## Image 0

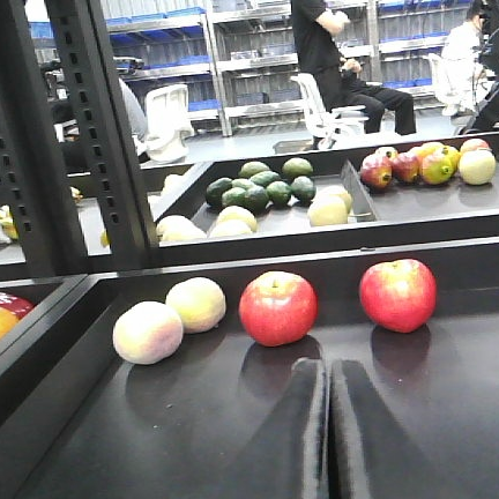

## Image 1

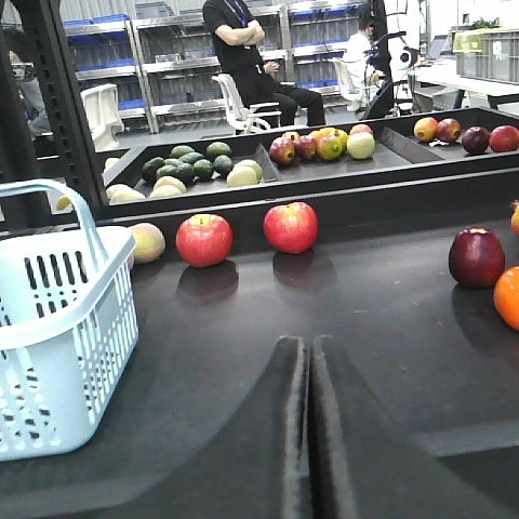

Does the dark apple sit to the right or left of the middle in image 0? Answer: right
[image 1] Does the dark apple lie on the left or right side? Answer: right
